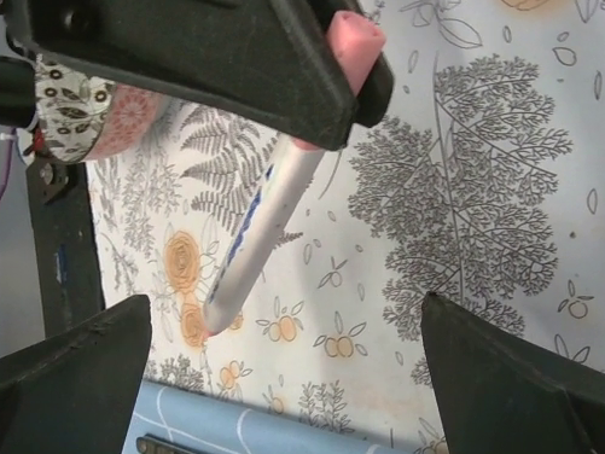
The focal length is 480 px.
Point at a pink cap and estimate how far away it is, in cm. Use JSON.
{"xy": [356, 39], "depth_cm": 9.8}
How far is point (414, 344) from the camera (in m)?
0.195
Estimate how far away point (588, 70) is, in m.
0.151
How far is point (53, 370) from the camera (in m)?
0.088
